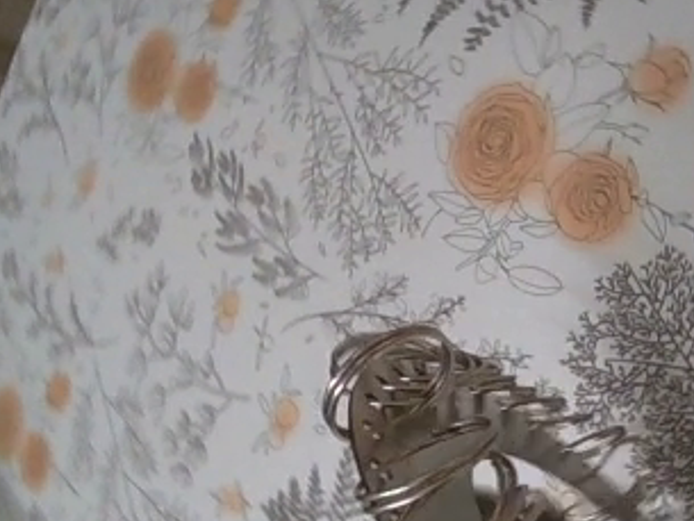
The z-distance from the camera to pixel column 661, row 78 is 10 inches.
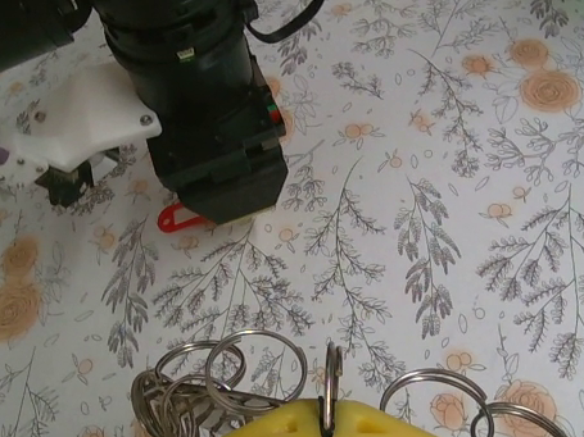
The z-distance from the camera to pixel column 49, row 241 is 15 inches.
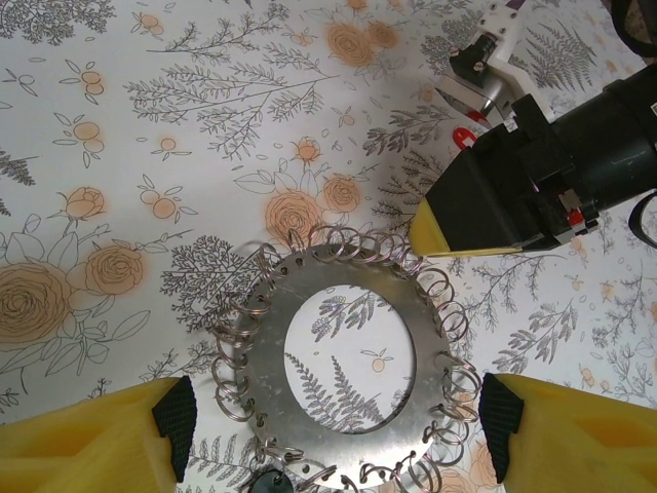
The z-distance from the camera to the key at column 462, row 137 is 14 inches.
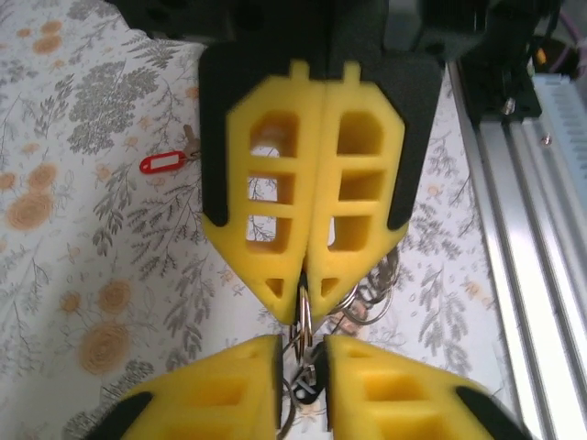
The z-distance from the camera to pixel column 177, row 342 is 11 inches.
